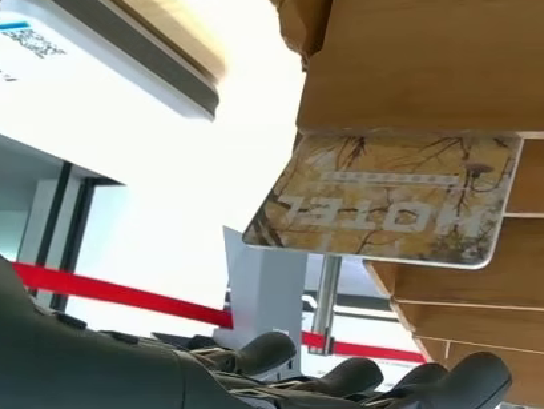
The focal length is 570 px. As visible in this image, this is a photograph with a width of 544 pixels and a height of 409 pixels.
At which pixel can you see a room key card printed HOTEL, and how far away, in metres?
(383,199), 0.116 metres

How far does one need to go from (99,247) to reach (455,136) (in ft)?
12.820

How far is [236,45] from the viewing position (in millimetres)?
281

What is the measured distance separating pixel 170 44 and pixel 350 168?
0.189 metres

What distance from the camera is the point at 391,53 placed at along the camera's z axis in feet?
0.442

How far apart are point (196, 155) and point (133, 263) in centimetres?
341.3

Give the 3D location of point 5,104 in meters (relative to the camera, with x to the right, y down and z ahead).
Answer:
(-0.176, -0.066, 0.420)

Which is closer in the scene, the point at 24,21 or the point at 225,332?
the point at 24,21

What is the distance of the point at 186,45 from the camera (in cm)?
29.0

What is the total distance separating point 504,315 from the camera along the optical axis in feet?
0.630

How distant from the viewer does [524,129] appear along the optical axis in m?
0.112

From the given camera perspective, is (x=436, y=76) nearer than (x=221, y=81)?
Yes

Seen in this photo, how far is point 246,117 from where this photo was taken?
1.182ft

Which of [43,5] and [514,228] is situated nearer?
[514,228]

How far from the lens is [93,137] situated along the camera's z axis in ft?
1.508

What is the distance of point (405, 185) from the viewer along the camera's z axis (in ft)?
0.383

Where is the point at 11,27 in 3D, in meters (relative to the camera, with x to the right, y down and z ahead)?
(-0.099, -0.068, 0.243)

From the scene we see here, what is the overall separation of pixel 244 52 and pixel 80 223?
13.071 feet
